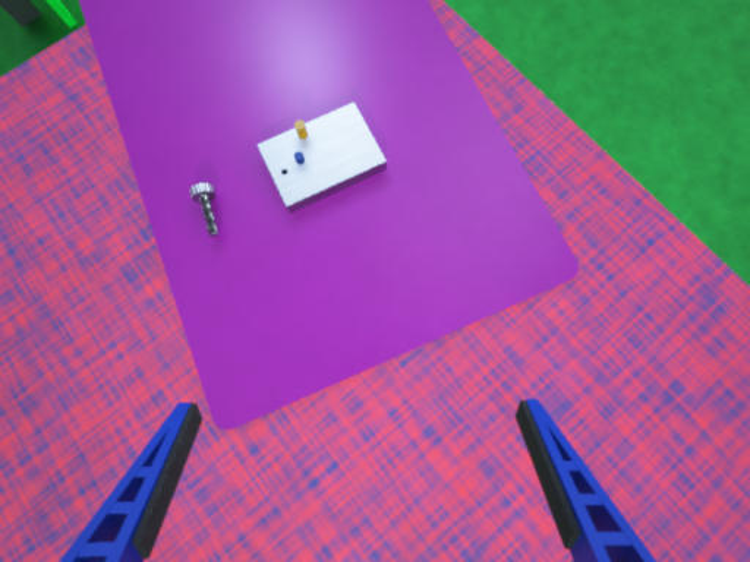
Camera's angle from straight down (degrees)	13
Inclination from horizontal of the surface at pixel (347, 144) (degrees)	0
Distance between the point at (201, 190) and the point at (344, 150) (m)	0.123
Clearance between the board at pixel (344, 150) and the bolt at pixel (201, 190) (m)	0.048
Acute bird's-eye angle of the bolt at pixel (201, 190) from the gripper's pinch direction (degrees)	72
